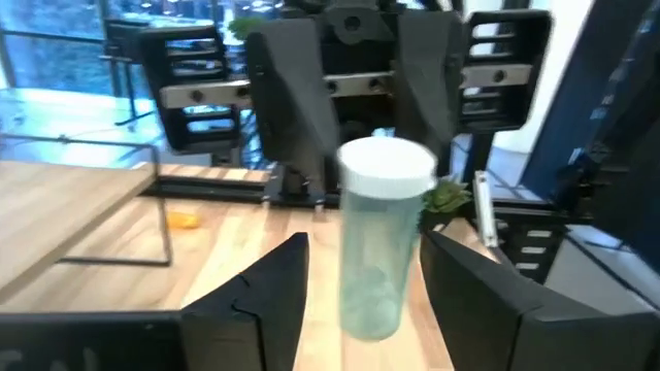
How far away from the fingertips is the teal medicine bottle located at 380,258, in m? Leave out the unit. 0.019
